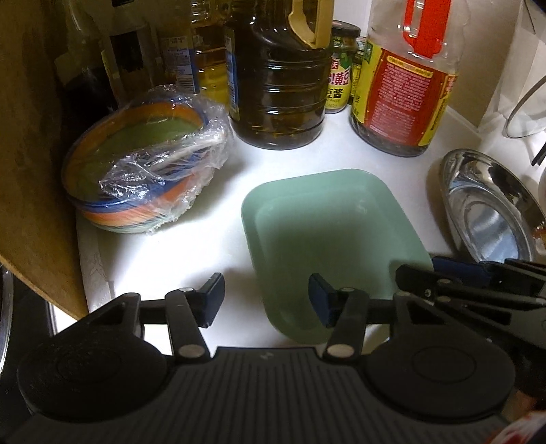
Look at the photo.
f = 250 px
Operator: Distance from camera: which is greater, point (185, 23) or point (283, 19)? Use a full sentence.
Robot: Of point (185, 23) and point (283, 19), the one sitting further away is point (185, 23).
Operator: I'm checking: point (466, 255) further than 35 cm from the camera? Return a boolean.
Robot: False
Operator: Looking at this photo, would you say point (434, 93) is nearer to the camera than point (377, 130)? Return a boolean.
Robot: True
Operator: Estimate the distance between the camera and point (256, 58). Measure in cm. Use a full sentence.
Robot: The estimated depth of point (256, 58) from the camera is 19.6 cm.
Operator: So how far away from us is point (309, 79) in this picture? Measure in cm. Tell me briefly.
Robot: By my estimate, point (309, 79) is 21.7 cm from the camera.
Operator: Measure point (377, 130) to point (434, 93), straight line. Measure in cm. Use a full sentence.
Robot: A straight line from point (377, 130) to point (434, 93) would be 8.3 cm long.
